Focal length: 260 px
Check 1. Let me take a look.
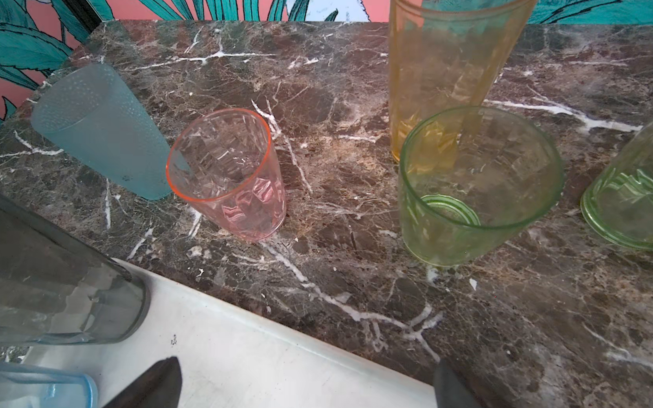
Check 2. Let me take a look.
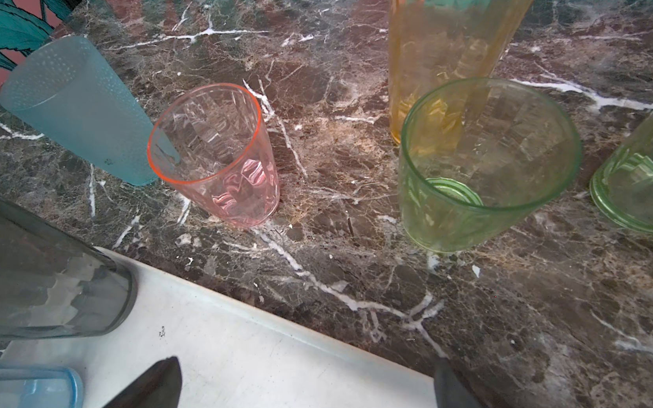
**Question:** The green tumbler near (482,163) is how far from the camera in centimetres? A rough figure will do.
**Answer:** The camera is separated from the green tumbler near (482,163) by 21 centimetres.

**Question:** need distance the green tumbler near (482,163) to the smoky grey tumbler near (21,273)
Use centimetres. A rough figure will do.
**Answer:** The estimated distance from the smoky grey tumbler near (21,273) to the green tumbler near (482,163) is 31 centimetres.

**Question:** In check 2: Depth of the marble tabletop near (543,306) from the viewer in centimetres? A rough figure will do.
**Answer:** The marble tabletop near (543,306) appears at a camera distance of 19 centimetres.

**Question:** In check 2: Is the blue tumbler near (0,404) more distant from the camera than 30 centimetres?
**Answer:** nope

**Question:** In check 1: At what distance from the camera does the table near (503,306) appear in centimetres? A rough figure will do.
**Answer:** From where the picture was taken, the table near (503,306) is about 21 centimetres away.

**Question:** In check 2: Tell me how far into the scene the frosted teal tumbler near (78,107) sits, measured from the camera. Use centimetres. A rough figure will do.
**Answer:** The z-distance from the camera to the frosted teal tumbler near (78,107) is 20 centimetres.

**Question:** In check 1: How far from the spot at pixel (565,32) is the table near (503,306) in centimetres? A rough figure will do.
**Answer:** The table near (503,306) and the spot at pixel (565,32) sit about 32 centimetres from each other.

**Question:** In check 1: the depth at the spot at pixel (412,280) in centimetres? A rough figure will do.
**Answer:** Seen from the camera, the spot at pixel (412,280) lies at a depth of 22 centimetres.

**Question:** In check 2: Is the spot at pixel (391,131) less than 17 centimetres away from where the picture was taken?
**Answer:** nope

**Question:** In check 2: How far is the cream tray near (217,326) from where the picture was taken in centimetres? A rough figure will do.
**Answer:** The camera sees the cream tray near (217,326) at a depth of 20 centimetres.

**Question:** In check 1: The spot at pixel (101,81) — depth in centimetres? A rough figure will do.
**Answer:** The photo places the spot at pixel (101,81) at a depth of 23 centimetres.

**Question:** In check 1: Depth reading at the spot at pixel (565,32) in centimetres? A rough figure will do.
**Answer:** From where the picture was taken, the spot at pixel (565,32) is about 34 centimetres away.

